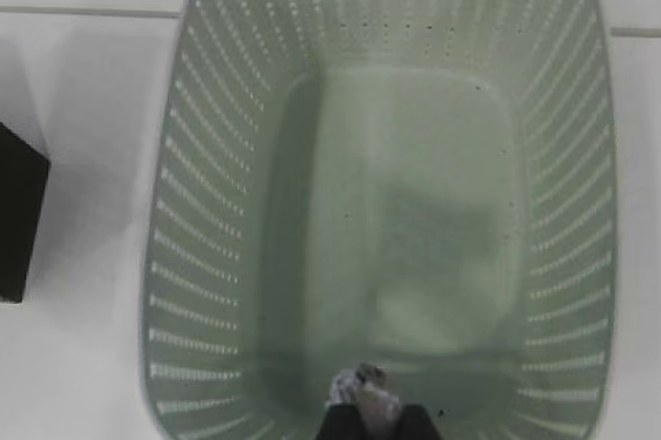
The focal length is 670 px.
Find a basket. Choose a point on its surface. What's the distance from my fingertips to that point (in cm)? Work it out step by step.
Where the fingertips would meet: pixel (372, 426), depth ≈ 12.1 cm
Basket: pixel (384, 193), depth ≈ 32.2 cm
Ahead = object depth − fingertip depth = 32.2 − 12.1 = 20.1 cm
Right of the fingertips ≈ 0.4 cm
Down from the fingertips ≈ -6.9 cm
Distance = √(ahead² + right² + down²) = √(20.1² + 0.4² + (-6.9)²) = 21.3 cm
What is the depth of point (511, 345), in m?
0.300
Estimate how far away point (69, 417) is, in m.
0.303
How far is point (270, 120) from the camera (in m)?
0.329
